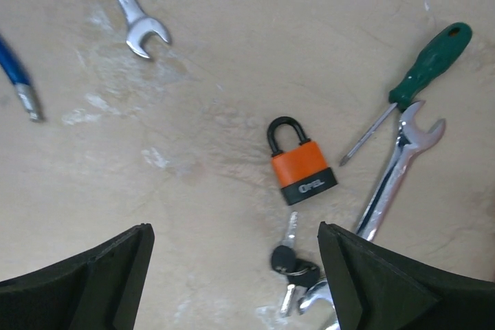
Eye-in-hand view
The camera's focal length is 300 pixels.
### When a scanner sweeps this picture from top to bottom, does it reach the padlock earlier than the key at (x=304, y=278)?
Yes

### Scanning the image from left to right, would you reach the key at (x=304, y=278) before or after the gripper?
After

